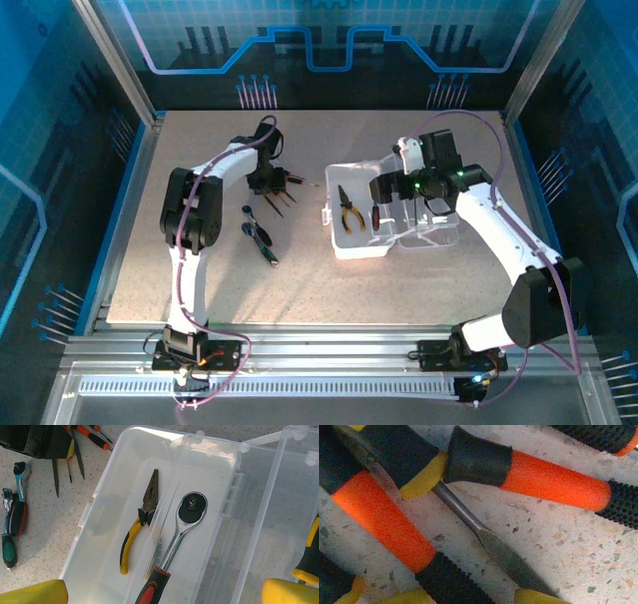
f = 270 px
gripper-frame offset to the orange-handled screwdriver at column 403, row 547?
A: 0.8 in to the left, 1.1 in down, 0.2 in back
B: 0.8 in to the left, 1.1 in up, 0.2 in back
B
